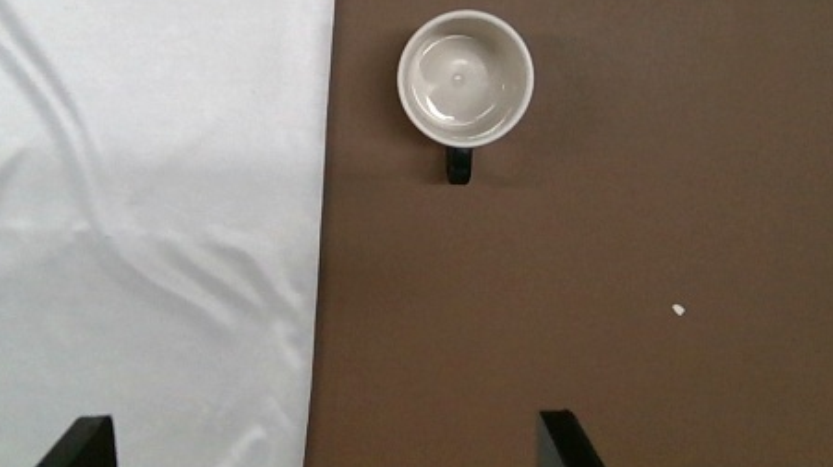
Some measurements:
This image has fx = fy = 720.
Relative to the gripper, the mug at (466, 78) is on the right.
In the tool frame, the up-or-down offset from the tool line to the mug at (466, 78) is 0.08m up.
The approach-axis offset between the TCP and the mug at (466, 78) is 0.42m.
